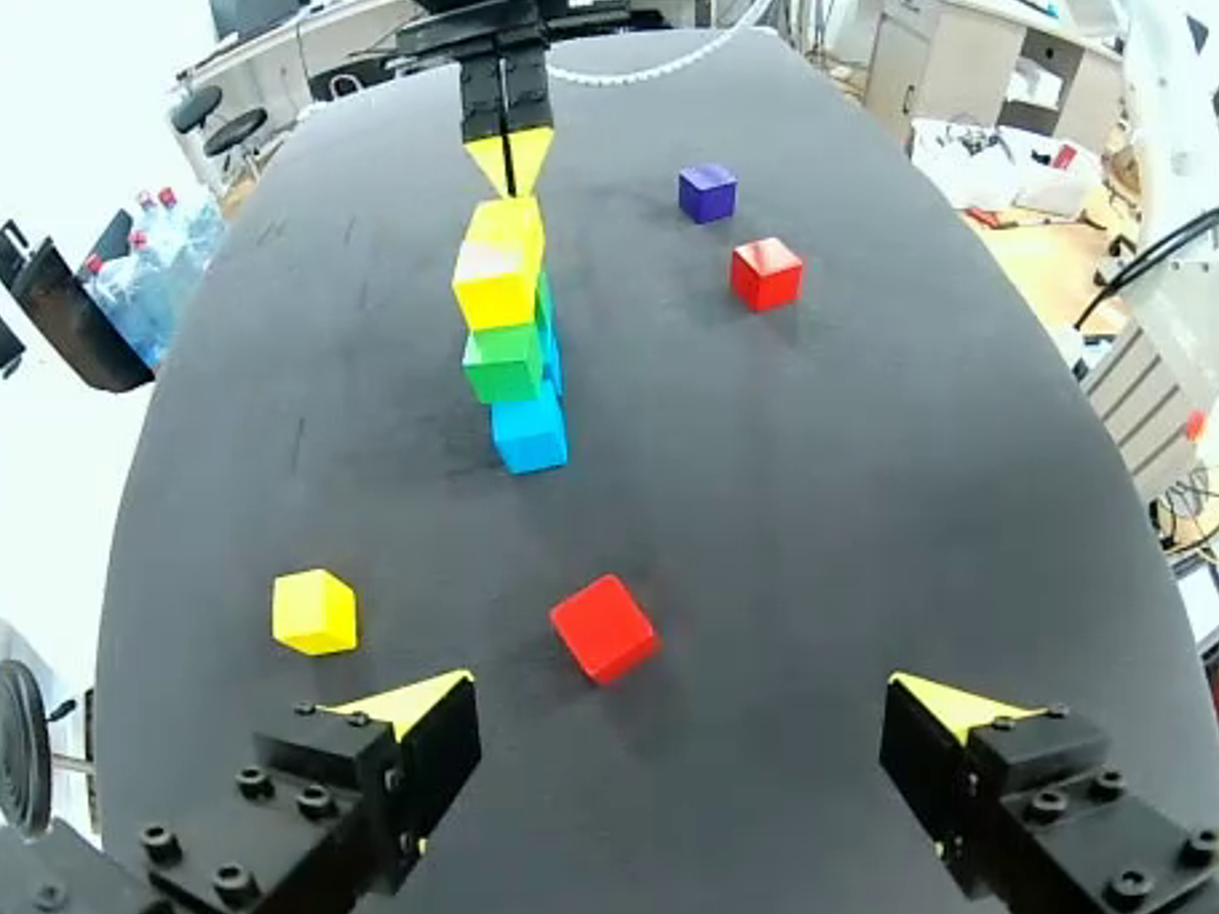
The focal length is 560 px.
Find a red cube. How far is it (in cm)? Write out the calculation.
Location: (605, 621)
Opposite edges: (571, 652), (640, 606)
Span in pixels = √((640 - 571)² + (652 - 606)²) = 83 px
True span ≈ 3.2 cm
Distance from the camera = focal length × true span / span in pixels = 560 × 3.2 / 83 = 21.6 cm
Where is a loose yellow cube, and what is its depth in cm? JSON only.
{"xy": [319, 610], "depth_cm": 20.3}
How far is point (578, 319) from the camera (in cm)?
32.1
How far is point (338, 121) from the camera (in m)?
0.519
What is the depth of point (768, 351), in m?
0.309
